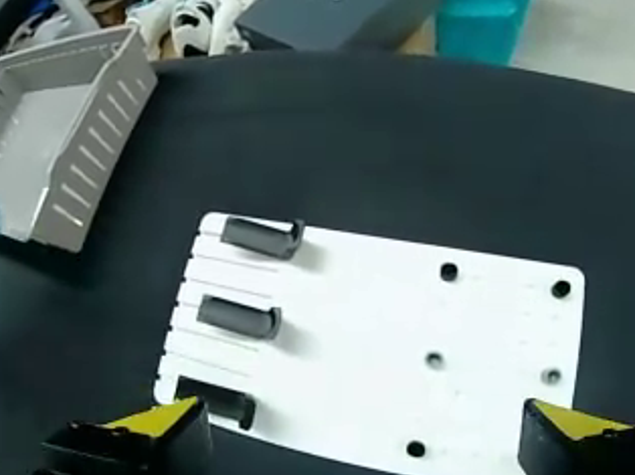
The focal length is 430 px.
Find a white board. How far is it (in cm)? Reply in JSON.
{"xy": [409, 328], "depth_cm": 28.2}
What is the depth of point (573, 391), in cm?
25.7
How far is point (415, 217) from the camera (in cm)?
31.8
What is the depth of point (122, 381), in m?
0.303
